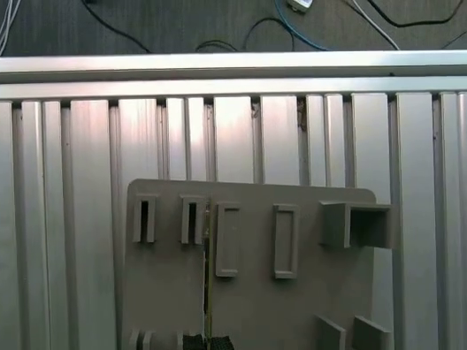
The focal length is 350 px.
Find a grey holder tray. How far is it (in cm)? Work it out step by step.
Pixel: (294, 252)
Opposite edges: (124, 279), (370, 288)
Span in pixels = √((370 - 124)² + (288 - 279)²) = 246 px
Actual span ≈ 20.4 cm
Distance = focal length · actual span / span in pixels = 350 · 20.4 / 246 = 29.0 cm
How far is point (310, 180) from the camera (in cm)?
29.4
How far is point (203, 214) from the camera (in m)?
0.275
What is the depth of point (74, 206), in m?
0.289
